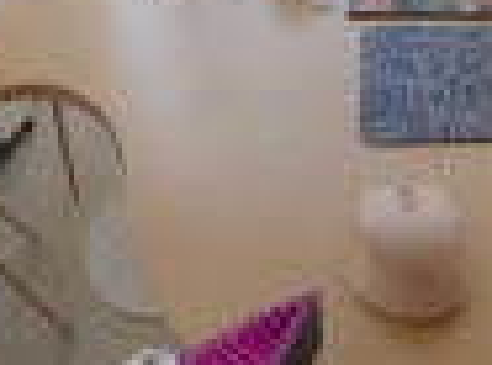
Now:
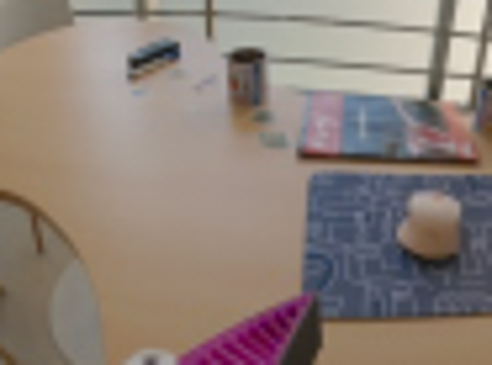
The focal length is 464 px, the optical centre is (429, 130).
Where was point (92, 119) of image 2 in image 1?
[128, 13]
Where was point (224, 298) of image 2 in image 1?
[271, 132]
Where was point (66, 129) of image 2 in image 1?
[100, 25]
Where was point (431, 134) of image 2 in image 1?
out of view
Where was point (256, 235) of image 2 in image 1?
[307, 78]
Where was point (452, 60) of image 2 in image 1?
out of view
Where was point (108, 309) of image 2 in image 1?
[135, 158]
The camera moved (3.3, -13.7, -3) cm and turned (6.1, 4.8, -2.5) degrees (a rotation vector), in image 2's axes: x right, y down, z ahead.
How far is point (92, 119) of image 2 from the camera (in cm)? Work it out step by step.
Match in image 1: (128, 13)
Lens distortion: too large to triangulate
Depth ≈ 66.6 cm
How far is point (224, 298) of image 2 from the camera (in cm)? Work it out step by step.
Match in image 1: (271, 132)
Lens distortion: too large to triangulate
Depth ≈ 42.7 cm
